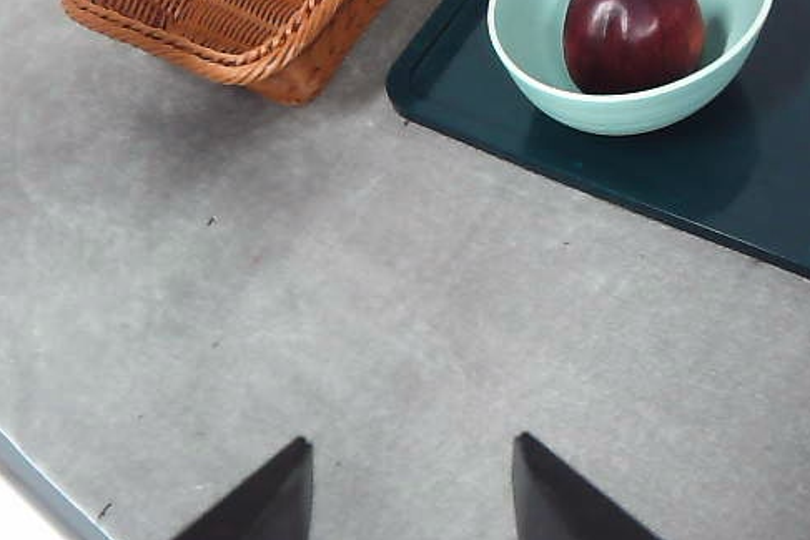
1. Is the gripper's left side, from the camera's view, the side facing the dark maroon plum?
No.
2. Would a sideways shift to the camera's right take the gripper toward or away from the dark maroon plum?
Toward.
